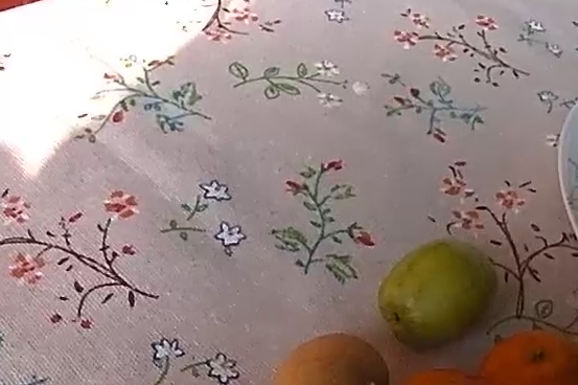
<question>If the green fruit near x=434, y=296 is handed over to where the small orange near x=550, y=381 sits, which way does it travel in the image, right or left?</question>
<answer>right</answer>
<question>Suppose the image is mirrored top-to-bottom; is the green fruit near x=434, y=296 then positioned higher in it than the small orange near x=550, y=381?</question>
<answer>no</answer>
<question>Sweeping your eyes right to left across the picture, which one do you see second, the small orange near x=550, y=381 or the green fruit near x=434, y=296?</question>
<answer>the green fruit</answer>
<question>Moving your eyes downward from the top of the picture, which do you hit first: the small orange near x=550, y=381 or the green fruit near x=434, y=296?</question>
<answer>the green fruit</answer>
